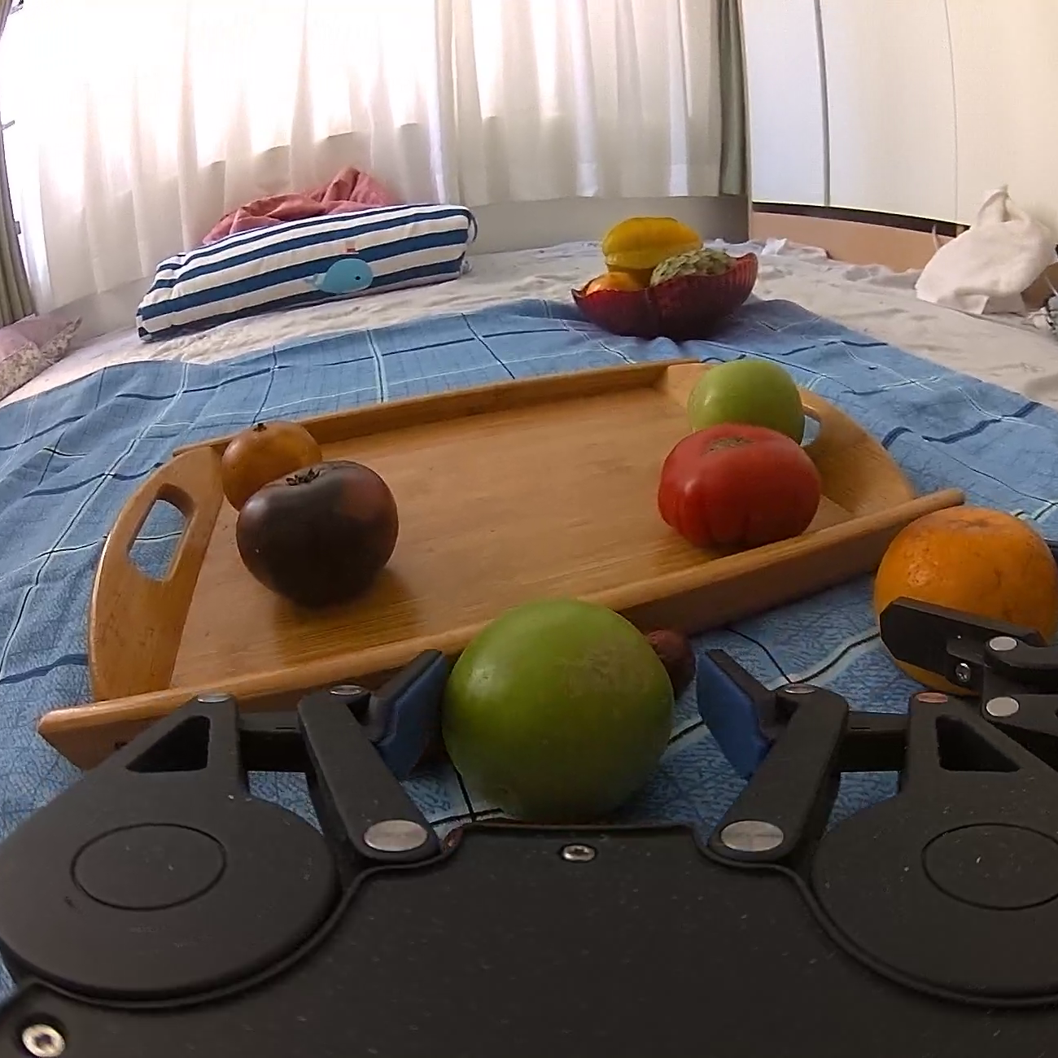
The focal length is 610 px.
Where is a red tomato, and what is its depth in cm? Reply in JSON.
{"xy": [736, 487], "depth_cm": 22.2}
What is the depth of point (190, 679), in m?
0.178
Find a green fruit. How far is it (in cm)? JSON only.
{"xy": [560, 699], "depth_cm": 12.9}
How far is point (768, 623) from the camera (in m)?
0.208
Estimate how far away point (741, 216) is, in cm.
170.3
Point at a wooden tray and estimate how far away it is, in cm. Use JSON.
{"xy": [523, 490], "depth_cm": 29.5}
